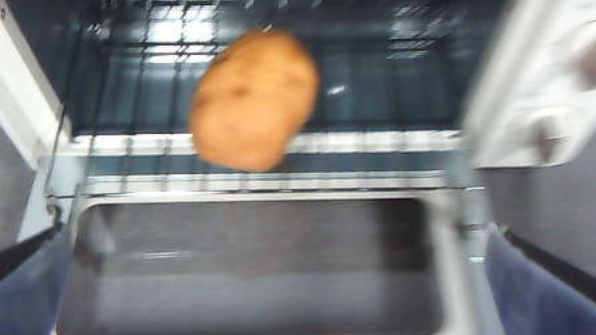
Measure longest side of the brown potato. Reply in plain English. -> 84 millimetres end to end.
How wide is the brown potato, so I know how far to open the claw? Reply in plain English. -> My estimate is 59 millimetres.
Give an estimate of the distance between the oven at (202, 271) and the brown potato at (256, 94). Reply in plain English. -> Best guess: 144 millimetres.
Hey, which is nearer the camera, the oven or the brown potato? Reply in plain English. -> That's the brown potato.
